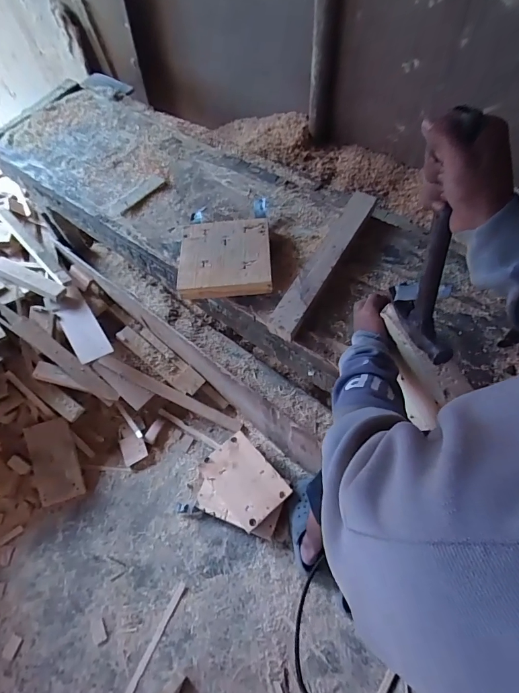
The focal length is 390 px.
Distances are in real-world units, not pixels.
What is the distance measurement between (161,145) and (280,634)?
149.2 cm

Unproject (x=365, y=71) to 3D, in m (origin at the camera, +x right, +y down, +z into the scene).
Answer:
(0.326, -0.845, 1.189)

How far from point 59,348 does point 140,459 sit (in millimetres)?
495

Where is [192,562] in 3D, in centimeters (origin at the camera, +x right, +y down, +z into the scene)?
(-21.6, 69.7, 124.6)

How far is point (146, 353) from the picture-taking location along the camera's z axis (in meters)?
1.457

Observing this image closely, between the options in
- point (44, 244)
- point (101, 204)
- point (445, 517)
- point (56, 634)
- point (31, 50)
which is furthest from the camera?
point (31, 50)

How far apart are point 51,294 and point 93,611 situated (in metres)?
1.051

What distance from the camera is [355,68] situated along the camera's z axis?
3.901 feet

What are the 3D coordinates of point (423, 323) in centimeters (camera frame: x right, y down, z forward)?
(21.0, -3.0, 49.5)

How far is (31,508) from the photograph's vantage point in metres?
1.325

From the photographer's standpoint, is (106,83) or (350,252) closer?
(350,252)

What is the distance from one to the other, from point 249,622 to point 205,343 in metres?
0.849

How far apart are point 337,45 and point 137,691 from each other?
78.01 inches

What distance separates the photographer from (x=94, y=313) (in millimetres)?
1462

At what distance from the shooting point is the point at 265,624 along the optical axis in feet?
3.774

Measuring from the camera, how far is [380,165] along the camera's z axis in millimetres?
1348

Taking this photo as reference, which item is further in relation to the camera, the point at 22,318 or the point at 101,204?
the point at 22,318

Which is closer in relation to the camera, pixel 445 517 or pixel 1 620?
pixel 445 517

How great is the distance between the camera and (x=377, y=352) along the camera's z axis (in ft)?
1.770

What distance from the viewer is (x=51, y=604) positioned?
3.957ft

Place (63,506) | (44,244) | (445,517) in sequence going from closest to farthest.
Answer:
(445,517)
(63,506)
(44,244)

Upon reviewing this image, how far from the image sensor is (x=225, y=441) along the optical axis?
4.497 ft

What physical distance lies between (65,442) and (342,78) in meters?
1.537
